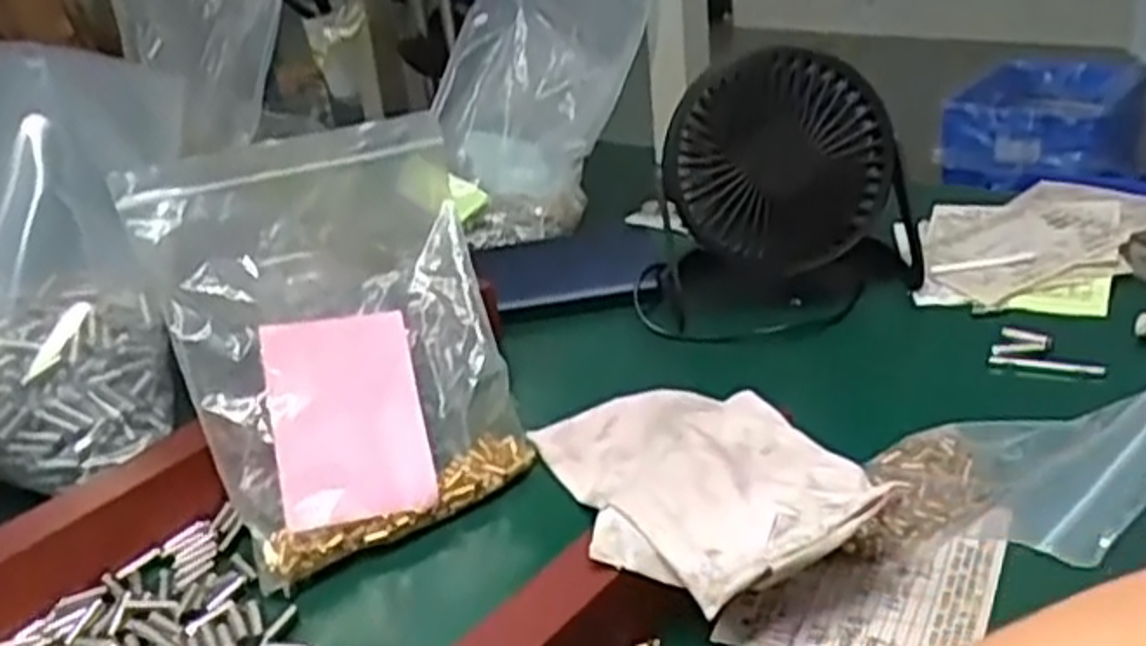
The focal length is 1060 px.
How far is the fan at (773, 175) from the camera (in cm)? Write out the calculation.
Endpoints: (661, 161), (901, 161)
Real size ≈ 14.4 cm
Apparent size = 901 − 661 = 240 px
Distance from the camera = focal length × real size / apparent size = 1060 × 14.4 / 240 = 63.6 cm
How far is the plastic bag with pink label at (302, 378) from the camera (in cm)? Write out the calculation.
Endpoints: (260, 143), (406, 536)
Real size ≈ 18.9 cm
Apparent size = √((406 − 260)² + (536 − 143)²) = 419 px
Distance from the camera = focal length × real size / apparent size = 1060 × 18.9 / 419 = 47.8 cm
